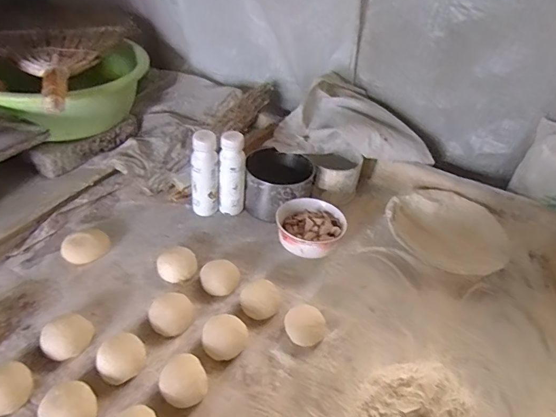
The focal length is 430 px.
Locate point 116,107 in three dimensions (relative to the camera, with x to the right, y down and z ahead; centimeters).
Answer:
(-33.9, -21.1, 90.3)

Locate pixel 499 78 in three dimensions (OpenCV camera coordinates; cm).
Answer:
(45.3, -26.6, 86.0)

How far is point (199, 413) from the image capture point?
0.543 metres

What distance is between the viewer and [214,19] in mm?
1015

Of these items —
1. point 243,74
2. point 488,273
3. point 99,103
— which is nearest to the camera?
point 488,273

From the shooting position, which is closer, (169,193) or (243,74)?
(169,193)

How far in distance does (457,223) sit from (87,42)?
2.791 ft

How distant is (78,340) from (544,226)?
2.797ft

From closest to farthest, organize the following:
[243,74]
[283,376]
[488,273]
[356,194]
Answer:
[283,376] → [488,273] → [356,194] → [243,74]

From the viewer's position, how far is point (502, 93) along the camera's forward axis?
87.3 centimetres

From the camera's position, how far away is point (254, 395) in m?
0.565

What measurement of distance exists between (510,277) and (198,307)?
0.576 meters

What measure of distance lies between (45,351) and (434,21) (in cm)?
89.6

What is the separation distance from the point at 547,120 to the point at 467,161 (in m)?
0.178

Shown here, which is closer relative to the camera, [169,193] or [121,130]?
[169,193]

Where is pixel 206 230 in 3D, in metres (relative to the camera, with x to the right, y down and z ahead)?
(-0.135, 0.042, 0.808)

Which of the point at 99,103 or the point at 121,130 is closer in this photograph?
the point at 99,103

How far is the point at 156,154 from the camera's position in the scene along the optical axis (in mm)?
927

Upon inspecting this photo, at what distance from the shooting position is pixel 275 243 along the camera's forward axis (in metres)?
0.791

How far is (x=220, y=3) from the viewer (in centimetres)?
99.4

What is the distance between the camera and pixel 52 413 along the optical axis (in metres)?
0.496

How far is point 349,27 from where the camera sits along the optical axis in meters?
0.909

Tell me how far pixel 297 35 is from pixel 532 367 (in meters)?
0.798
